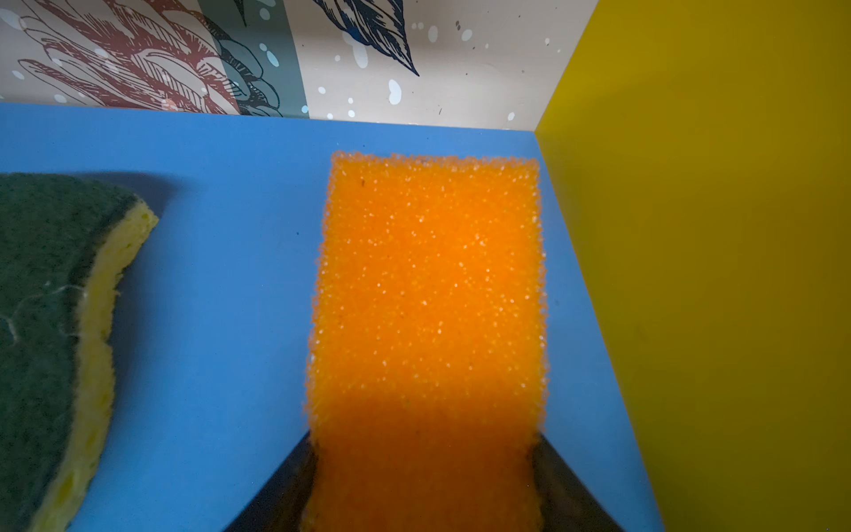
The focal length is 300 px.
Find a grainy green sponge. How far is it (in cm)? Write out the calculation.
Location: (75, 226)
Opposite edges: (78, 179), (78, 508)
Span in the image = 508 - 179 = 329 px
True span ≈ 9.8 cm
Depth = focal length * true span / span in the image = 300 * 9.8 / 329 = 8.9 cm
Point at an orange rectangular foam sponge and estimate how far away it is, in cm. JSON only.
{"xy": [465, 207], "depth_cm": 8.0}
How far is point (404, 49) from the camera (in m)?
0.347
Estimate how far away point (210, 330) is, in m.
0.110
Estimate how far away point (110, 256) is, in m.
0.107
